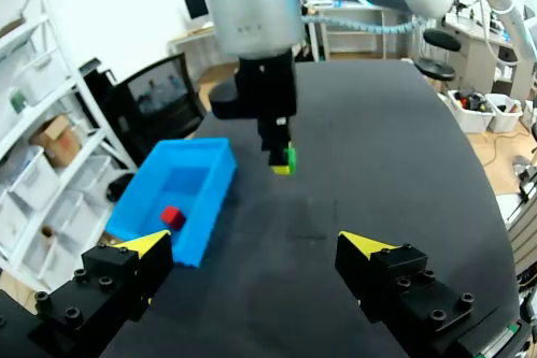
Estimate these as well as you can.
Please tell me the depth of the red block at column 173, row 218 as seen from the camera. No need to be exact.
35 cm
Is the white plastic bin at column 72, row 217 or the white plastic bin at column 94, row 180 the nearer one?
The white plastic bin at column 72, row 217
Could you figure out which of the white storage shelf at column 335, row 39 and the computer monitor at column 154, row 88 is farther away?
The white storage shelf
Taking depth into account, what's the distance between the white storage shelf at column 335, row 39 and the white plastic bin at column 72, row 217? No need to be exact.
324 cm
